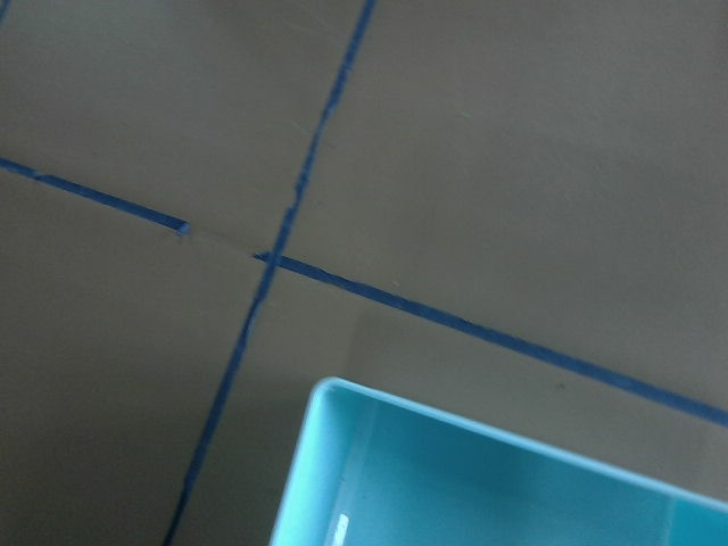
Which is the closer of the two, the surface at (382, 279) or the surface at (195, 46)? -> the surface at (382, 279)
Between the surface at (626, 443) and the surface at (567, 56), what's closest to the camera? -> the surface at (626, 443)
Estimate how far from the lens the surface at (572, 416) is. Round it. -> 38 centimetres
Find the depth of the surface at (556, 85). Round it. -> 42 centimetres
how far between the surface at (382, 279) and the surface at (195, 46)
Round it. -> 30 centimetres
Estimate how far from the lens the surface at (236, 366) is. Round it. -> 44 centimetres
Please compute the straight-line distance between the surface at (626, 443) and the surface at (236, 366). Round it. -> 30 centimetres
